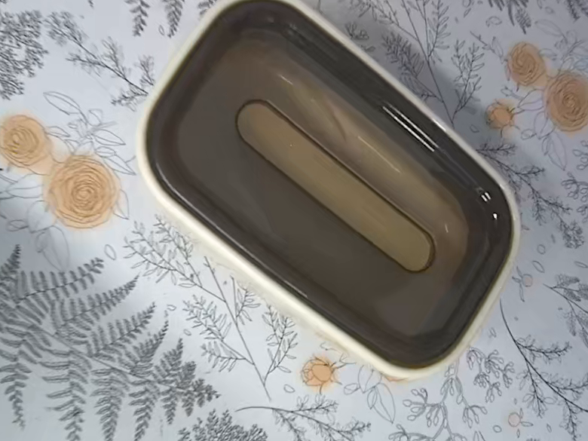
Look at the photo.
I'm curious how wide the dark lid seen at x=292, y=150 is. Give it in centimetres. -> The dark lid seen at x=292, y=150 measures 11.1 cm across.
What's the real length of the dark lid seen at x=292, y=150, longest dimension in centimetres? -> The object referred to as the dark lid seen at x=292, y=150 is roughly 19.1 cm long.
